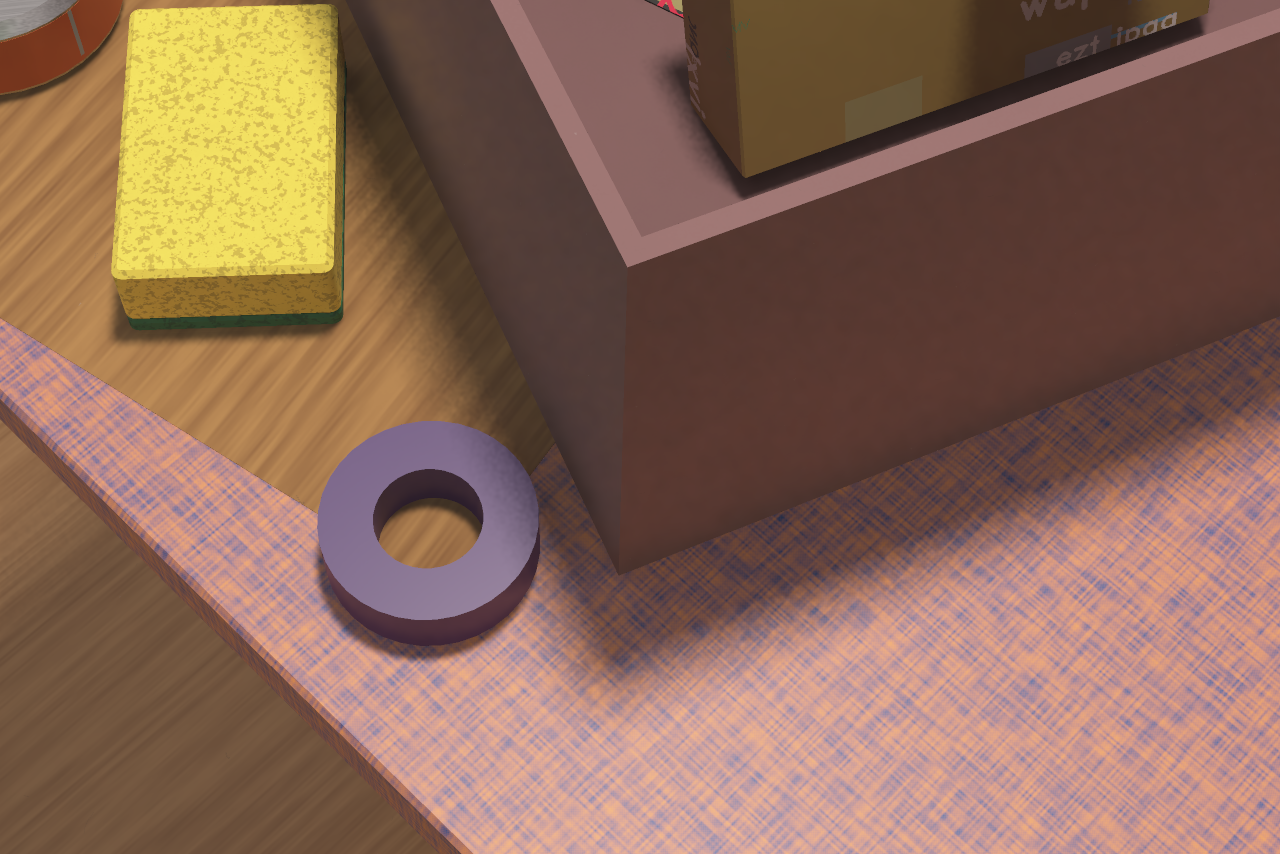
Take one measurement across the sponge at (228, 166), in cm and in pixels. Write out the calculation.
Actual span: about 6.9 cm
Opposite edges: (119, 165), (344, 168)
Apparent span = sqrt((344 - 119)^2 + (168 - 165)^2) = 225 px
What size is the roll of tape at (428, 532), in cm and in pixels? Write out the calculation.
Actual span: about 6.7 cm
Opposite edges: (428, 421), (428, 645)
Apparent span = 645 - 421 = 224 px
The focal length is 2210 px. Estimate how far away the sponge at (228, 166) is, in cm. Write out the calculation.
Distance from the camera = focal length * actual span / apparent span = 2210 * 6.9 / 225 = 67.8 cm
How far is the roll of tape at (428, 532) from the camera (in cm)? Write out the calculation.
Distance from the camera = focal length * actual span / apparent span = 2210 * 6.7 / 224 = 66.1 cm
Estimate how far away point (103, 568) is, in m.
1.577
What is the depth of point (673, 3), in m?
0.751
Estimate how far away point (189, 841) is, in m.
1.484
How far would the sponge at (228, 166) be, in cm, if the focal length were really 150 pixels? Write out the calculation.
Distance from the camera = focal length * actual span / apparent span = 150 * 6.9 / 225 = 4.6 cm
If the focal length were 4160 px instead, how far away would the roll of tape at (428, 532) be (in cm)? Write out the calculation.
Distance from the camera = focal length * actual span / apparent span = 4160 * 6.7 / 224 = 124.4 cm
